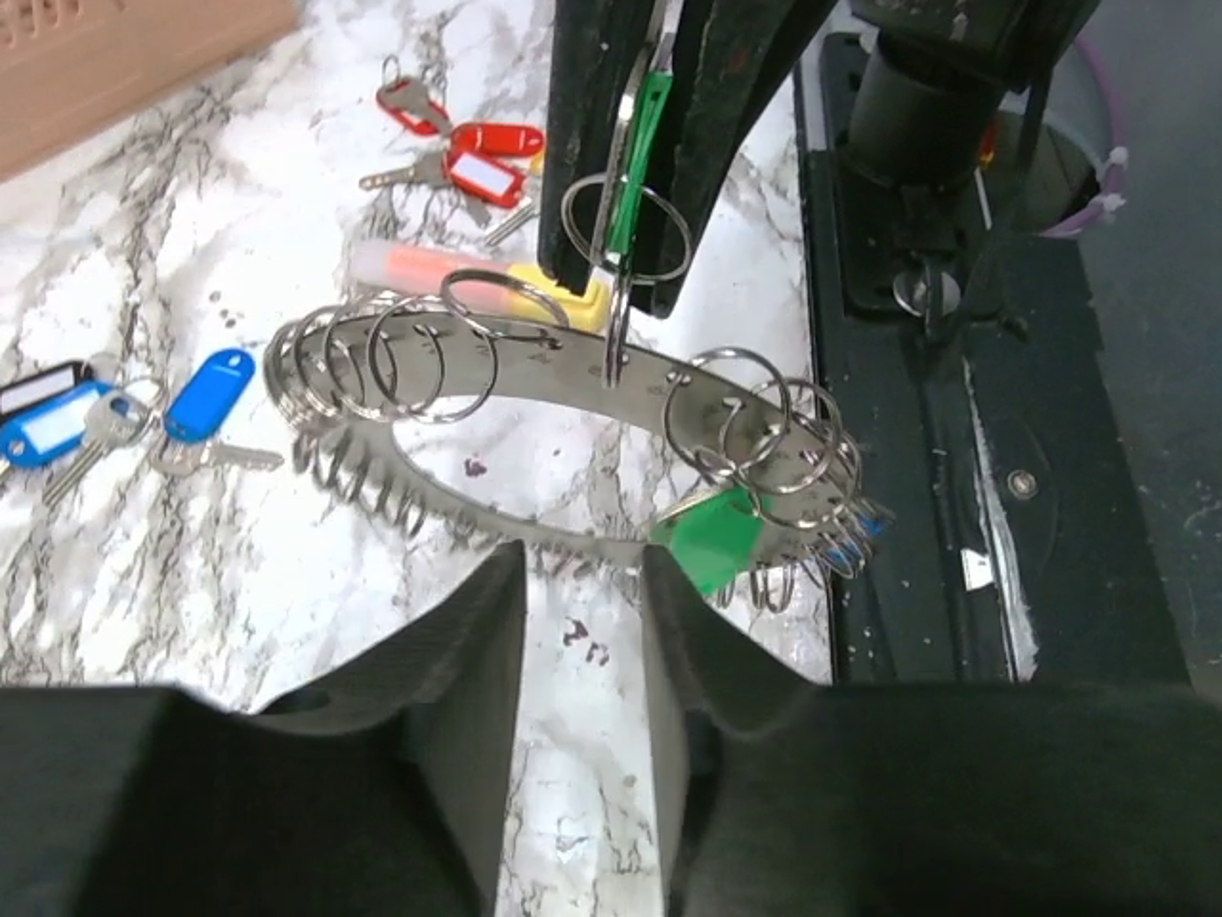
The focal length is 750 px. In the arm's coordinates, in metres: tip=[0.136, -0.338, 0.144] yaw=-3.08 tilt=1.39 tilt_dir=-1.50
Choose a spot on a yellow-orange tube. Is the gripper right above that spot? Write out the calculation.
Yellow-orange tube: pixel (417, 266)
Spot straight below the gripper: (602, 703)
Error right in the image ≈ -0.085 m
Error up in the image ≈ 0.187 m
Image right, in the arm's axes = (cos(yaw), sin(yaw)) = (cos(-3.08), sin(-3.08)) = (-0.998, -0.062)
Image up, in the arm's axes = (-sin(yaw), cos(yaw)) = (0.062, -0.998)
Move = error right × image right + error up × image up = -0.085 × (-0.998, -0.062) + 0.187 × (0.062, -0.998) = (0.096, -0.181) m
New position = tip + move = (0.136, -0.338) + (0.096, -0.181) = (0.232, -0.519) m
Distance to move = √(0.096² + (-0.181)²) = 0.205 m
Lined up (within 0.02 m)? 0.205 ≥ 0.02, so no
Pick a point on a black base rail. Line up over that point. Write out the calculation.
Black base rail: pixel (993, 476)
Spot straight below the gripper: (602, 703)
Error right in the image ≈ 0.158 m
Error up in the image ≈ 0.088 m
Image right, in the arm's axes = (cos(yaw), sin(yaw)) = (cos(-3.08), sin(-3.08)) = (-0.998, -0.062)
Image up, in the arm's axes = (-sin(yaw), cos(yaw)) = (0.062, -0.998)
Move = error right × image right + error up × image up = 0.158 × (-0.998, -0.062) + 0.088 × (0.062, -0.998) = (-0.152, -0.098) m
New position = tip + move = (0.136, -0.338) + (-0.152, -0.098) = (-0.016, -0.436) m
Distance to move = √((-0.152)² + (-0.098)²) = 0.181 m
Lined up to begin with (within 0.02 m)? 0.181 ≥ 0.02, so no
